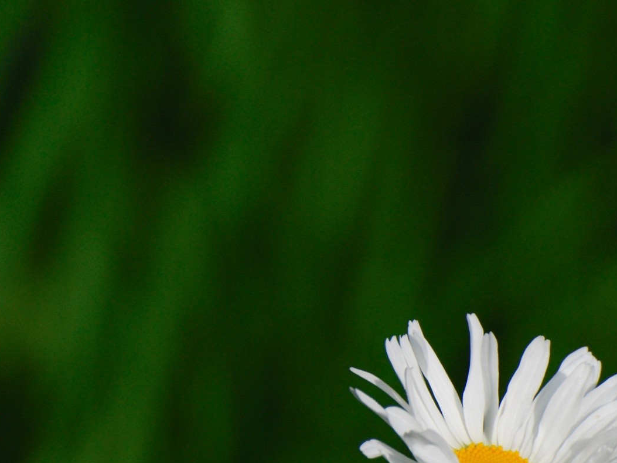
Q: Roughly how far is the daisy petal at [474, 385] from the white daisy flower at [517, 440] in the actual scene? Report lengths in cm.
A: 1 cm
Q: What distance separates the white daisy flower at [517, 440] from the camera? Report lengths in cm.
A: 14 cm
Q: Checking: how far is pixel [592, 411] from my camera right now? Report lengths in cm.
A: 13 cm
Q: How far back from the lens is the daisy petal at [474, 385]? Report lengths in cm.
A: 14 cm
Q: What's the distance to pixel [463, 431] from the camera position? Report lengths in cm.
A: 14 cm
Q: Depth reading at pixel [483, 401]? Report lengths in cm.
A: 14 cm
Q: Depth to pixel [510, 422], please. Report lengths in cm.
A: 14 cm
